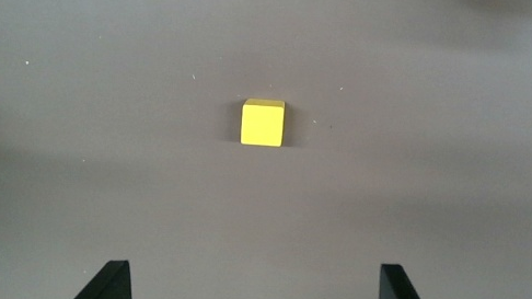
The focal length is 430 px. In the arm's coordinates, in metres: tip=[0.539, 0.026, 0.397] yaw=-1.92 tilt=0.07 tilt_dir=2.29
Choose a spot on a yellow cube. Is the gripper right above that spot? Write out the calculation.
Yellow cube: at (264, 115)
Where the gripper would land: (285, 117)
Gap right in the image: about -0.025 m
Gap up in the image: about 0.002 m
Image right, in the arm's axes = (cos(yaw), sin(yaw)) = (cos(-1.92), sin(-1.92)) = (-0.342, -0.940)
Image up, in the arm's axes = (-sin(yaw), cos(yaw)) = (0.940, -0.342)
Move = gap right * image right + gap up * image up = -0.025 * (-0.342, -0.940) + 0.002 * (0.940, -0.342) = (0.010, 0.023) m
Target = tip + move = (0.539, 0.026) + (0.010, 0.023) = (0.549, 0.049) m
Length of the move = sqrt(0.010^2 + 0.023^2) = 0.025 m
Lined up (within 0.02 m)? 0.025 >= 0.02, so no
